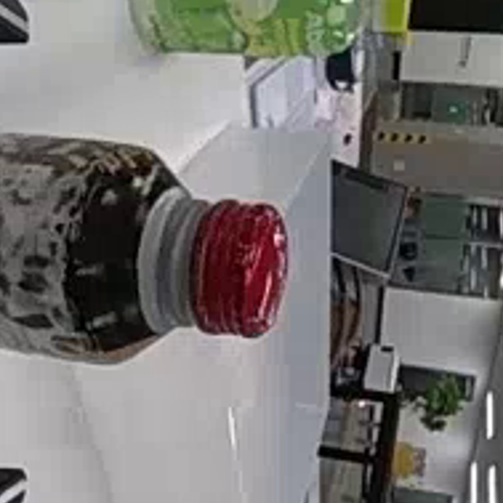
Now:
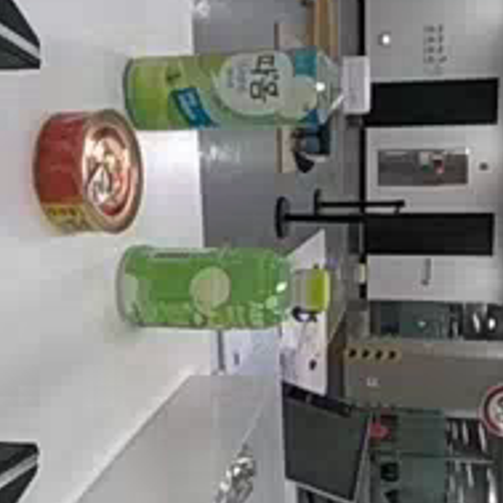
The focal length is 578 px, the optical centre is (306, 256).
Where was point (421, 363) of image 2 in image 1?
[451, 148]
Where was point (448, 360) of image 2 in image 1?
[478, 147]
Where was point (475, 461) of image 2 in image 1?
[491, 246]
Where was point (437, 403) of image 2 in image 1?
[462, 189]
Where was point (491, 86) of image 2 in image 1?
out of view
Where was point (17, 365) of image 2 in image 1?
[1, 75]
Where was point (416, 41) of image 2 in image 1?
out of view
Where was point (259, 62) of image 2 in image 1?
out of view
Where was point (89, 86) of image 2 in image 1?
out of view
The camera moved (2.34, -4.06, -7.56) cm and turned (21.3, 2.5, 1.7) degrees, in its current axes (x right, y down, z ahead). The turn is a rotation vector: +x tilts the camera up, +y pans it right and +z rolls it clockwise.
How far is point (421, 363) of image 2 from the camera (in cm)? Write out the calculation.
In image 1: (451, 148)
Lens distortion: small
Without the rotation = (451, 148) rotated by (-21.3, -2.5, -1.7) degrees = (424, 362)
Shift in x = 424 - 421 = 3 px, too small to triangulate
Depth by eye ~ 746.1 cm
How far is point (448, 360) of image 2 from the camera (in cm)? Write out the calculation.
In image 1: (478, 147)
Lens distortion: small
Without the rotation = (478, 147) rotated by (-21.3, -2.5, -1.7) degrees = (450, 360)
Shift in x = 450 - 448 = 2 px, too small to triangulate
Depth by eye ~ 738.9 cm
